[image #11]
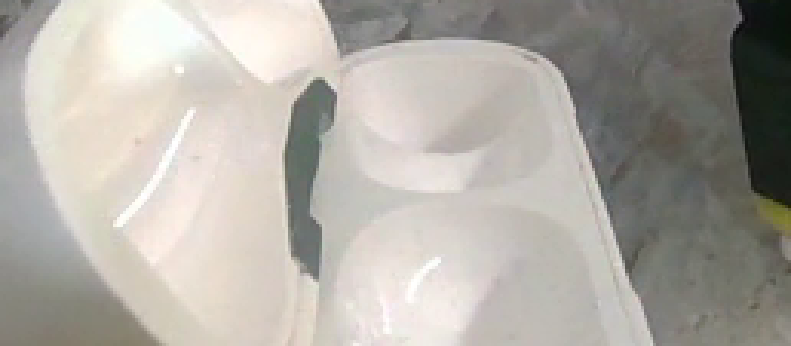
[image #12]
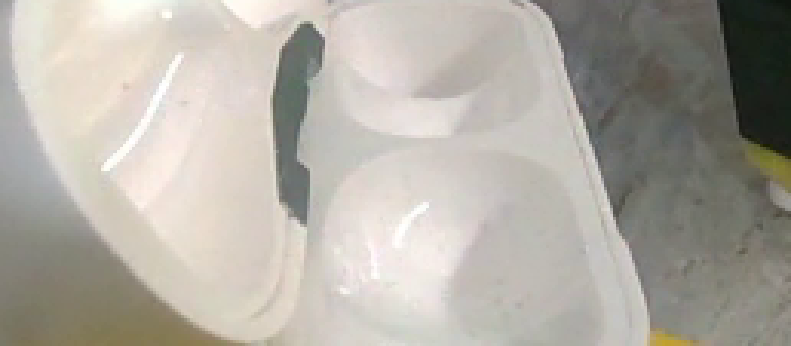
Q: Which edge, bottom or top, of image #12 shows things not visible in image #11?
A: bottom
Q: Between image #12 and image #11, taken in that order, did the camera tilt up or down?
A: up
